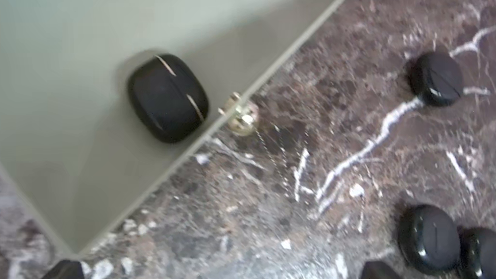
How broad is the single loose case seen at (435,79), in mm? Tell me briefly. Answer: The single loose case seen at (435,79): about 49 millimetres.
I'd like the distance from the camera to the single loose case seen at (435,79). Measure in mm. Tell me briefly. Answer: The depth is 286 millimetres.
